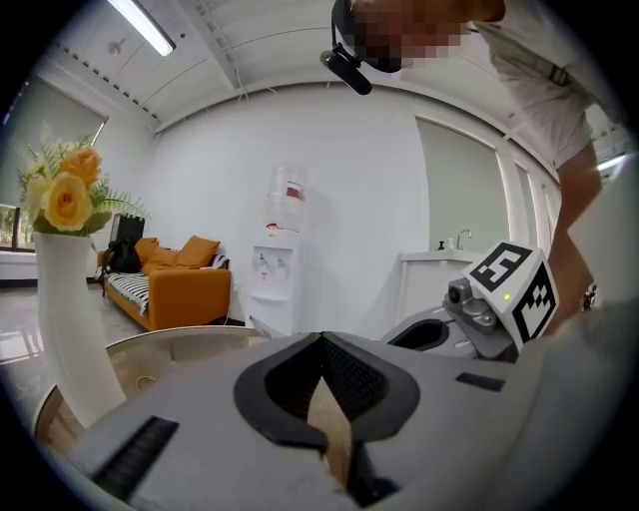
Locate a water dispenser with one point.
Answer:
(285, 260)

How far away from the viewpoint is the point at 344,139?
1196mm

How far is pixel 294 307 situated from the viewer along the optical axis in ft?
2.84

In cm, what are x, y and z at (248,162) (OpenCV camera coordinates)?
(-71.8, -93.3, 127.8)

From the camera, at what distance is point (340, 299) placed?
3.724 ft

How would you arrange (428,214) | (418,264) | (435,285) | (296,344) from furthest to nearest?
(428,214)
(418,264)
(435,285)
(296,344)

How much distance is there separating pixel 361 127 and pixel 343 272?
1.42m

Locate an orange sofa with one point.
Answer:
[175, 284]

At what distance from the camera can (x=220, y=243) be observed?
1.22 meters

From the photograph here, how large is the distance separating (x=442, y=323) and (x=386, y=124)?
1844 mm

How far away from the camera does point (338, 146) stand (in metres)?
1.20

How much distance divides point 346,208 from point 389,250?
0.48m

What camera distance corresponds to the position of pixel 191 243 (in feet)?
3.87

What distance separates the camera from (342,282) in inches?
44.89

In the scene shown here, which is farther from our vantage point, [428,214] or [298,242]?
[428,214]

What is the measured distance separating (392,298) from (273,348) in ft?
4.03

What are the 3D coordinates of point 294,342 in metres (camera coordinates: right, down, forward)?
(-0.017, 0.058, 0.091)

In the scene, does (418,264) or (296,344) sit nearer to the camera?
(296,344)

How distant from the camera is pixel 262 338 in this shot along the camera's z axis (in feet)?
1.38
